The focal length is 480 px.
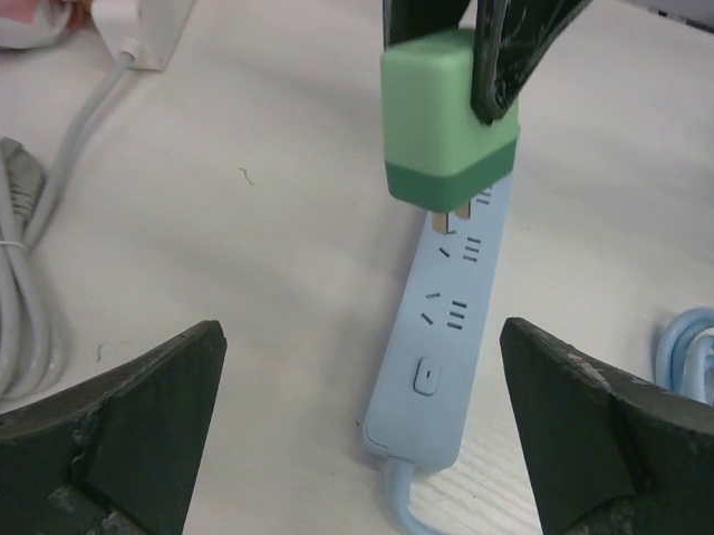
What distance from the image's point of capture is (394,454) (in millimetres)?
209

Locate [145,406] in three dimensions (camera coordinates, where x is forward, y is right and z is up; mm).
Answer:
(97, -42, -28)

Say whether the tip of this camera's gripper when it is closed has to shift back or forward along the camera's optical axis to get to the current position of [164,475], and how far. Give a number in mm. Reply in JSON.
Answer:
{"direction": "back", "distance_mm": 44}

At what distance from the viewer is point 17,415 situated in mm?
82

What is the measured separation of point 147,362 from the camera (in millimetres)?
107

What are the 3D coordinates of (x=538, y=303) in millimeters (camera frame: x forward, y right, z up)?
(282, 108, -21)

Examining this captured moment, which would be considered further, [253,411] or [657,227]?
[657,227]

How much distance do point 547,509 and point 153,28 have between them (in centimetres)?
36.8

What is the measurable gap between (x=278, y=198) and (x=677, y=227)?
0.884 ft

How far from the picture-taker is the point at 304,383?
24.8cm

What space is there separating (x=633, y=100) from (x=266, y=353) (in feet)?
1.156

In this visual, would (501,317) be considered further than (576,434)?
Yes

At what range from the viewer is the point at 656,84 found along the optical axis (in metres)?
0.398

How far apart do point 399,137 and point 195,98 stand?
0.257 metres

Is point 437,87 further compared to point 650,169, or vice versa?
point 650,169

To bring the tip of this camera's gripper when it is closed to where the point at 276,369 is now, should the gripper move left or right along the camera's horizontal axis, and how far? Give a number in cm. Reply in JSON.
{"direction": "left", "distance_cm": 4.4}

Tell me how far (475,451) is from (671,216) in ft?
0.725

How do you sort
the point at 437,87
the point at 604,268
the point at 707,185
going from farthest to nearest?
1. the point at 707,185
2. the point at 604,268
3. the point at 437,87

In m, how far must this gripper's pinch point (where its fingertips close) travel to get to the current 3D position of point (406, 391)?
0.084

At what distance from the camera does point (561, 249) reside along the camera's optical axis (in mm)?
304

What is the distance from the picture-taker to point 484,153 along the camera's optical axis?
0.143m

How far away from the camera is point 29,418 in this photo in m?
0.078

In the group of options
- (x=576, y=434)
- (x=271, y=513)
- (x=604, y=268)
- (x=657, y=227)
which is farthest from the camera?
(x=657, y=227)

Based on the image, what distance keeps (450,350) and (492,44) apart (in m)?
0.149

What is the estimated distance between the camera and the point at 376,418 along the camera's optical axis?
0.214 m

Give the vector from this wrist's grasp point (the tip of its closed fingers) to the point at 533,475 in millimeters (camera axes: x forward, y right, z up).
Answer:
(-28, 43, -34)

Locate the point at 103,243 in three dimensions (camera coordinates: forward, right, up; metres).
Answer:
(0.281, -0.146, 0.014)
